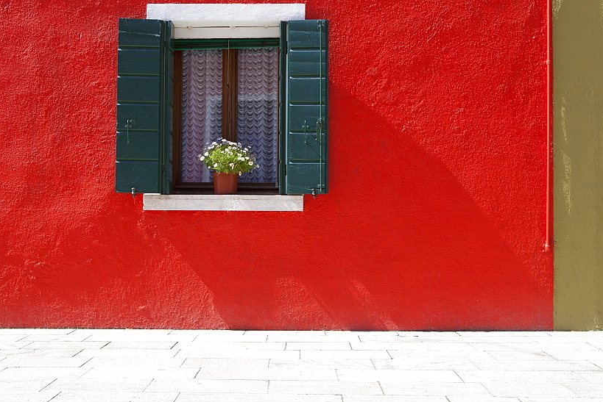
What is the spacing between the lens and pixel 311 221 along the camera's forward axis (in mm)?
5807

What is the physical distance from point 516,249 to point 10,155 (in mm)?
4572

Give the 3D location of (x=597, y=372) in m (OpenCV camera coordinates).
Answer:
(2.05, 1.19, 4.48)

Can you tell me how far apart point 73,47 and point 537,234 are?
445 centimetres

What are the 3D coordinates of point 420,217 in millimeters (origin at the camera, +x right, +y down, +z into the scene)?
(1060, 151, 5786)

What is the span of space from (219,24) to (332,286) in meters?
2.55

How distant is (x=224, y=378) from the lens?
14.4ft

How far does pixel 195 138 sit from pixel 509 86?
292 cm

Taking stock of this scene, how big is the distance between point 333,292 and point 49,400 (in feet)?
8.56

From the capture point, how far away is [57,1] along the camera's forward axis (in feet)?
19.3

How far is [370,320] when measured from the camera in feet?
19.1

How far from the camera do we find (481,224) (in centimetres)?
576

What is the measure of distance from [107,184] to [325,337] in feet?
7.69

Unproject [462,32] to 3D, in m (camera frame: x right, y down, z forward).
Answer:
(1.44, -1.50, 5.76)

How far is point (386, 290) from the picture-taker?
5.80 meters

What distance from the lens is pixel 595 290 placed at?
5755mm

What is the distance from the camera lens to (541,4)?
5.74 meters

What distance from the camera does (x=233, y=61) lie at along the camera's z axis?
6.19 meters
